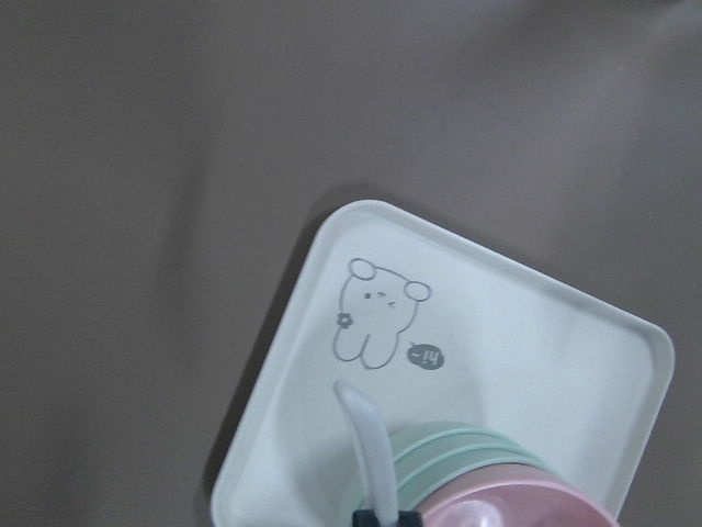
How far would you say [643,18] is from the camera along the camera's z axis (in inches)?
14.39

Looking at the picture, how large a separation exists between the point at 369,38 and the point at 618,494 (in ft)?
1.26

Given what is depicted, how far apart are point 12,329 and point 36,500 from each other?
9.3cm

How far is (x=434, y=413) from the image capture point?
0.34 m

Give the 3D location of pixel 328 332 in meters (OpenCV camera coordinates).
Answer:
(-0.014, 0.040, 0.312)

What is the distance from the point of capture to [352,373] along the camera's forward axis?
32.0 centimetres

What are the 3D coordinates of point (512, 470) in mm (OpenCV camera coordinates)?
(82, 104, 260)

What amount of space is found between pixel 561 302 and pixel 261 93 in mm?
248

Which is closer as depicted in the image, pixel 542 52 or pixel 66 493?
pixel 66 493

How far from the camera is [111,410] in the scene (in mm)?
278

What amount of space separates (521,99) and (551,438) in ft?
0.80

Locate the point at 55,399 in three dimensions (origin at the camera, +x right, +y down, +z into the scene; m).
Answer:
(-0.156, 0.070, 0.269)

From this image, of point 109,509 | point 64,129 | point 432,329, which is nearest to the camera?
point 64,129

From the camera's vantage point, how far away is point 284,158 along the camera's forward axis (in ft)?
0.97

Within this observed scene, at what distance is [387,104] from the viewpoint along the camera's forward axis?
1.021ft

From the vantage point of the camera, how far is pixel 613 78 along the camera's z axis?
0.36m

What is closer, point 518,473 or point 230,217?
point 518,473

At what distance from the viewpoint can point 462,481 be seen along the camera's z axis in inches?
9.80

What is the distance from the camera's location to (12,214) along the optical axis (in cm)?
25.5

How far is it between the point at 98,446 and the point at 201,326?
0.08m

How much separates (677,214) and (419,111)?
0.23 meters

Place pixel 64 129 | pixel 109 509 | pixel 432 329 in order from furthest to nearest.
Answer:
pixel 432 329 > pixel 109 509 > pixel 64 129

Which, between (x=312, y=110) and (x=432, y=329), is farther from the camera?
(x=432, y=329)
